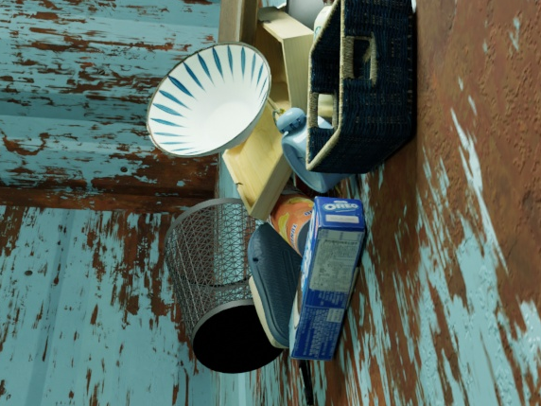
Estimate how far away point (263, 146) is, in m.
1.16
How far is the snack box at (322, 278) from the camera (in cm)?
102.8
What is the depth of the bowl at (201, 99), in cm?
111.8
